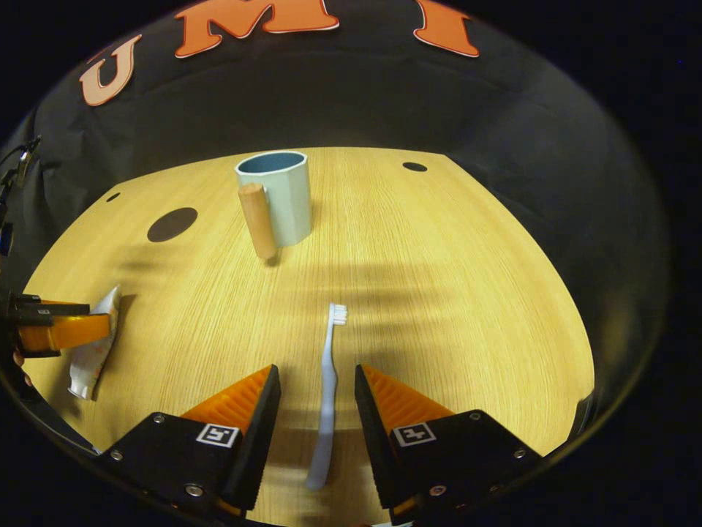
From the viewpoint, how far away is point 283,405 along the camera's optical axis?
0.136 metres

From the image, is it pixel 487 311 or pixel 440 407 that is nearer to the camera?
pixel 440 407

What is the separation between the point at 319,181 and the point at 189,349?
1.118ft

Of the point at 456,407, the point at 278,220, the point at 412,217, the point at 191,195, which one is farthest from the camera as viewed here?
the point at 191,195

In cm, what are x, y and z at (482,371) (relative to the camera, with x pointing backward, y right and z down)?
(-16.0, 11.8, 10.1)

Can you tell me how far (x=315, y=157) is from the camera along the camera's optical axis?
0.466 metres

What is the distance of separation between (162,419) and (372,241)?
0.259m

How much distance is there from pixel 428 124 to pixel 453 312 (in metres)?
0.501

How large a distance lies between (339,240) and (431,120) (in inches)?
17.61

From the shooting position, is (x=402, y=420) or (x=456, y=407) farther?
(x=456, y=407)

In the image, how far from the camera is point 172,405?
11.4 centimetres

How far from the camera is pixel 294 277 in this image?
0.734 feet

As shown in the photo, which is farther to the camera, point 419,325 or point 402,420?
point 419,325

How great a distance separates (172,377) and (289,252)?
7.32 inches

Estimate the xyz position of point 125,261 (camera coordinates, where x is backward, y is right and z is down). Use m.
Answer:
(-0.222, -0.318, -0.007)

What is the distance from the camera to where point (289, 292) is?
210mm

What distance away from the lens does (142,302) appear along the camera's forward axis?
18.1 cm

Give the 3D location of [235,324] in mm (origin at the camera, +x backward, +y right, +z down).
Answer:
(-180, -98, 60)

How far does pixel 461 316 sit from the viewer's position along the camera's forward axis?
0.659 feet

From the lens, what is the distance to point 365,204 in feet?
1.065

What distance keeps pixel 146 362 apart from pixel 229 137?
1.868ft

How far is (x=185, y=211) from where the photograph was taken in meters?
0.308

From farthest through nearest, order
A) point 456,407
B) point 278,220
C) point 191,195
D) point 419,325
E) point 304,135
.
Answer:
point 304,135
point 191,195
point 278,220
point 419,325
point 456,407
